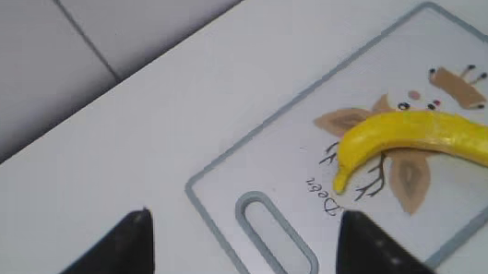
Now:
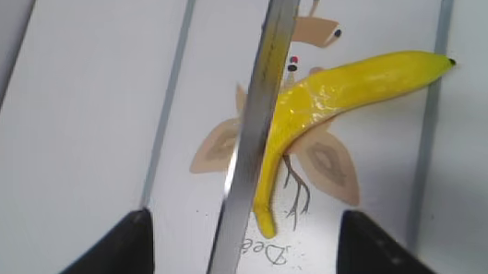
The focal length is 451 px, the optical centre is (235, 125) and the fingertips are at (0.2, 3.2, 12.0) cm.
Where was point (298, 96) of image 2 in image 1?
[423, 119]
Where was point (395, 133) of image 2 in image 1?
[473, 191]
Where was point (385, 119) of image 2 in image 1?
[472, 178]
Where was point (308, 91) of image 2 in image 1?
[432, 120]
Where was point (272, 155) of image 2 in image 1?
[376, 144]
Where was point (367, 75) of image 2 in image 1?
[482, 137]
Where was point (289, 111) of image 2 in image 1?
[409, 124]
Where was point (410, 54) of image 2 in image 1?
out of view
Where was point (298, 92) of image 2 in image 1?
[425, 117]
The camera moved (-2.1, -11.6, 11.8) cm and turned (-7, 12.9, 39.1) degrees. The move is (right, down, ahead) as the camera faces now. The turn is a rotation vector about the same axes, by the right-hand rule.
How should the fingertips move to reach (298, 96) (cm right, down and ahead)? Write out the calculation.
Match in image 1: (423, 119)
Lens distortion: small
Corrected for the turn = (423, 119) rotated by (7, -12.9, -39.1) degrees = (261, -12)
Parallax in y = -12 - 96 = -108 px
Pixels from centre = -12 - 125 = -137 px
Depth = (focal length * move down - pixels from centre * move ahead) / parallax = (451 * (-11.6) - (-137) * 11.8) / (-108) = (-5231.6 - (-1616.6)) / (-108) = -3615 / (-108) = 33.5 cm
Right of the camera = (x - centre x) * depth / focal length = (298 - 235) * 33.5 / 451 = 4.7 cm
Down from the camera = (y - centre y) * depth / focal length = (96 - 125) * 33.5 / 451 = -2.2 cm
Offset = (right, down, depth) - fingertips = (4.7, -2.2, 33.5) - (0.2, 3.2, 12.0) = (4.5, -5.4, 21.5) cm
If I closed now, would that point be between the fingertips? no
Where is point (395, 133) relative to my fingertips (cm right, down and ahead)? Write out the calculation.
Match in image 1: (473, 191)
Lens distortion: small
Corrected for the turn = (473, 191) rotated by (7, -12.9, -39.1) degrees = (335, 16)
Parallax in y = 16 - 133 = -117 px
Pixels from centre = 16 - 125 = -109 px
Depth = (focal length * move down - pixels from centre * move ahead) / parallax = (451 * (-11.6) - (-109) * 11.8) / (-117) = (-5231.6 - (-1286.2)) / (-117) = -3945.4 / (-117) = 33.7 cm
Right of the camera: about 11.8 cm
Down from the camera: about 0.6 cm
Offset = (right, down, depth) - fingertips = (11.8, 0.6, 33.7) - (0.2, 3.2, 12.0) = (11.6, -2.6, 21.7) cm
If I closed now, would that point be between the fingertips? no
